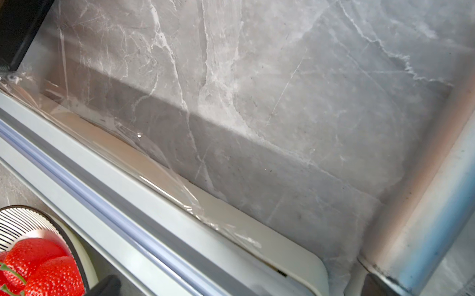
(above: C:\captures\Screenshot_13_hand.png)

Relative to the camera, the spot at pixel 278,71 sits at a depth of 8 in.
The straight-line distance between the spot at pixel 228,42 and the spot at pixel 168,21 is 3 in.
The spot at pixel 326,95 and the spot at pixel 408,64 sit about 2 in from each other.
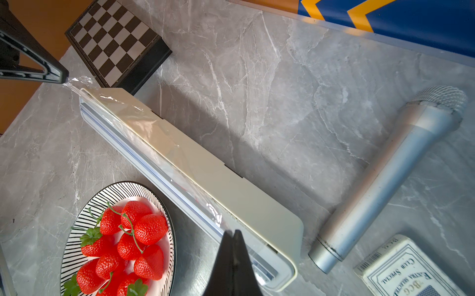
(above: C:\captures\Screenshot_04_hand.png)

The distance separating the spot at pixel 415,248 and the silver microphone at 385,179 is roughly 3 in.
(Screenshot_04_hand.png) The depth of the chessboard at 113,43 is 15 in.
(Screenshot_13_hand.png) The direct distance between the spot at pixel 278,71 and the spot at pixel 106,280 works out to 7 in.
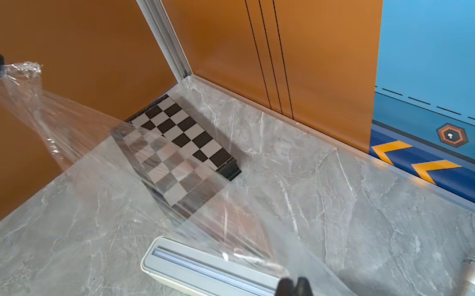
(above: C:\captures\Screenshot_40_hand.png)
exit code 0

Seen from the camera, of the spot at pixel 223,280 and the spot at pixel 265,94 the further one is the spot at pixel 265,94.
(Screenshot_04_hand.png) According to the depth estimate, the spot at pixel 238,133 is 11 in from the camera.
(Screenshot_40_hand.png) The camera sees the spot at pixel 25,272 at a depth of 25 in.
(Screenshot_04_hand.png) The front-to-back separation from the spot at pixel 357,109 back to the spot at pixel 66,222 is 4 in.
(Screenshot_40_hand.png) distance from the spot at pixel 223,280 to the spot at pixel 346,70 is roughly 15 in
